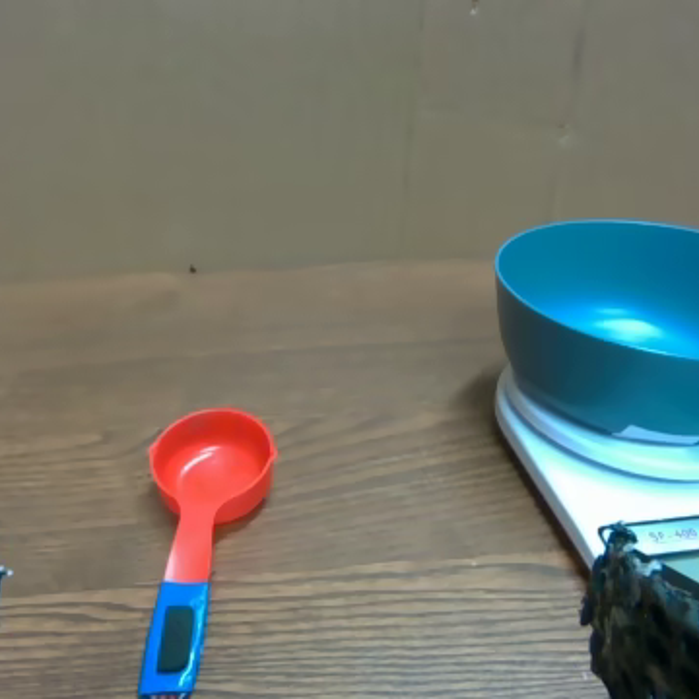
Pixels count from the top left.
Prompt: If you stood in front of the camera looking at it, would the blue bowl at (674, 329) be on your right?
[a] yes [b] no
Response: b

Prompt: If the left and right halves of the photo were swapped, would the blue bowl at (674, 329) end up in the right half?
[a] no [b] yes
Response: a

